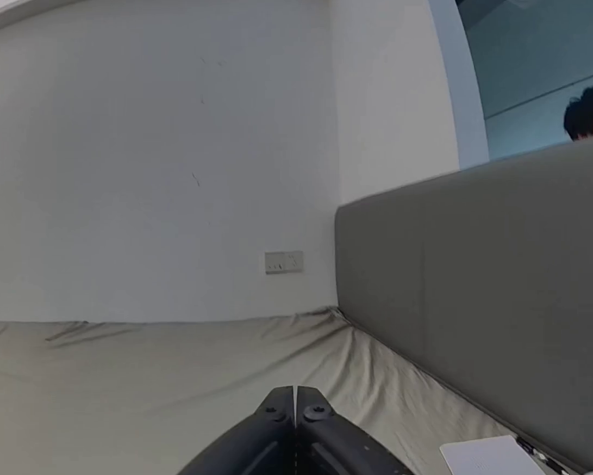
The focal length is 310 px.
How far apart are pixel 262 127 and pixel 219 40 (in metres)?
0.557

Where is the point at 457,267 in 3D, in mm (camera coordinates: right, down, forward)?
(334, 59, 583)

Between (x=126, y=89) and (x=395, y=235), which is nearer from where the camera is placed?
(x=395, y=235)

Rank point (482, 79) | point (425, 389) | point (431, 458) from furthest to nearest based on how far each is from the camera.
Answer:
point (482, 79) → point (425, 389) → point (431, 458)

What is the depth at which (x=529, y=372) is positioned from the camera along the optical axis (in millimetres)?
379

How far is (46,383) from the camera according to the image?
60.9 cm

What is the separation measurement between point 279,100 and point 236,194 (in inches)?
20.24

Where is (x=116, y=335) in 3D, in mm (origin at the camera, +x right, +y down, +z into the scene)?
(-730, 388, 1070)

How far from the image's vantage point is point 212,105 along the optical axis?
4.489 ft

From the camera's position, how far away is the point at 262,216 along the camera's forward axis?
140.9cm

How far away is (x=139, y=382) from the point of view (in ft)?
2.301

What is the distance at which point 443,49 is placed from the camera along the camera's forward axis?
0.671 metres

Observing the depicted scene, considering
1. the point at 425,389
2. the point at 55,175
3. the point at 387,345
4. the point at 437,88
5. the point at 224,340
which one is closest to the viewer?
the point at 425,389

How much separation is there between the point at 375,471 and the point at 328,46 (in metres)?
1.807

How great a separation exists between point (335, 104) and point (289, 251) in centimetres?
78.2

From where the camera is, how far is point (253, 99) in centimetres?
140.6

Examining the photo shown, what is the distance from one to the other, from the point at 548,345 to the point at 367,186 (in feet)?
3.035

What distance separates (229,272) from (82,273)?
2.379 ft

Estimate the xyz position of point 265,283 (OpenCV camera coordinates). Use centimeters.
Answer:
(-14.3, 21.3, 140.9)

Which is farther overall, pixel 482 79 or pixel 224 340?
pixel 482 79

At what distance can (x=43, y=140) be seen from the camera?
1.188m

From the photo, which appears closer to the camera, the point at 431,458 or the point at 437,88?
the point at 431,458

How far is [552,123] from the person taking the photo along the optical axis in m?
3.592
